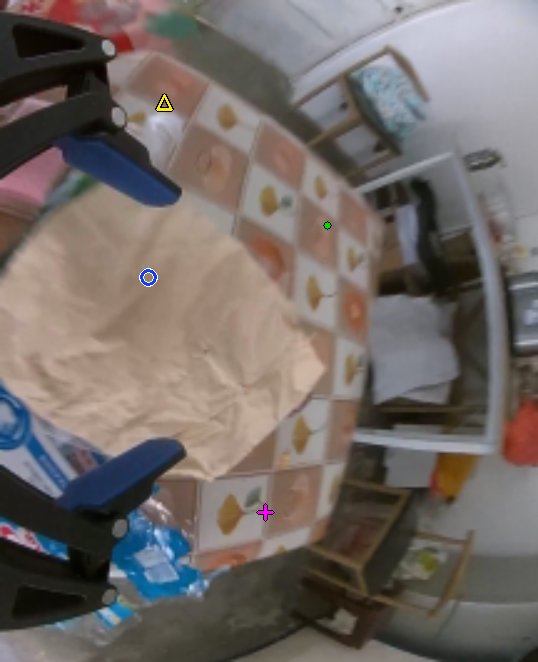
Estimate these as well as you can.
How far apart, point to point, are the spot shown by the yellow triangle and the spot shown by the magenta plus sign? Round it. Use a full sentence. The estimated distance from the spot shown by the magenta plus sign to the spot shown by the yellow triangle is 51 cm.
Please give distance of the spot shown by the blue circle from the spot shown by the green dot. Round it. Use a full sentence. A string stretched from the spot shown by the blue circle to the spot shown by the green dot would measure 38 cm.
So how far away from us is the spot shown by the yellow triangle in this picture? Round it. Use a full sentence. From where the picture was taken, the spot shown by the yellow triangle is about 24 cm away.
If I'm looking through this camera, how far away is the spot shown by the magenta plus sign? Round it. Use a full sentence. By my estimate, the spot shown by the magenta plus sign is 30 cm from the camera.
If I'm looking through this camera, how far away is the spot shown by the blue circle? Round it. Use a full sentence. Looking through the camera, the spot shown by the blue circle is about 12 cm away.
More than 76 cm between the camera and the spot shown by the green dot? No
